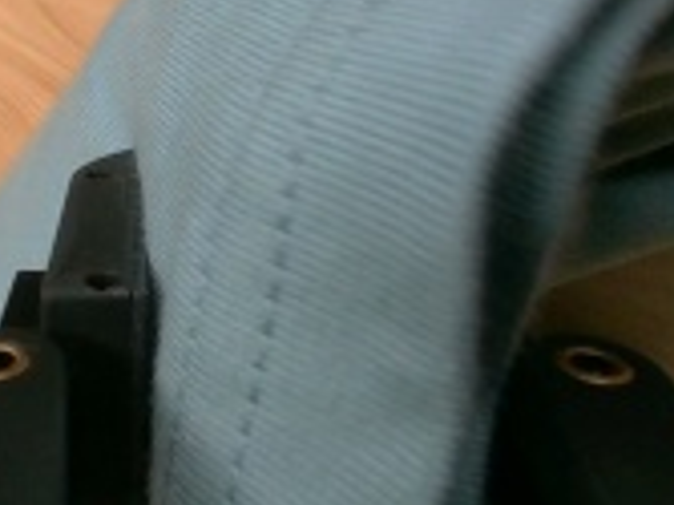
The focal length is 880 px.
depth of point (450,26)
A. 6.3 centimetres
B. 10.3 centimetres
A. 6.3 centimetres
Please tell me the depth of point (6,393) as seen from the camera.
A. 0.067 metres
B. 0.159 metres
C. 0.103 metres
A. 0.067 metres
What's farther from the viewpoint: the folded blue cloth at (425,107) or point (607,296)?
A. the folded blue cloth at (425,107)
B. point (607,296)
B. point (607,296)
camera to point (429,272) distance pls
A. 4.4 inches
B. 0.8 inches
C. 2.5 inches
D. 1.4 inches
C. 2.5 inches
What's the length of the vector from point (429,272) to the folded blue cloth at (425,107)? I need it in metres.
0.011 metres.
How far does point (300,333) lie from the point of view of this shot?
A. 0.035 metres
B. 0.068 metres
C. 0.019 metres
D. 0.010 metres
B. 0.068 metres
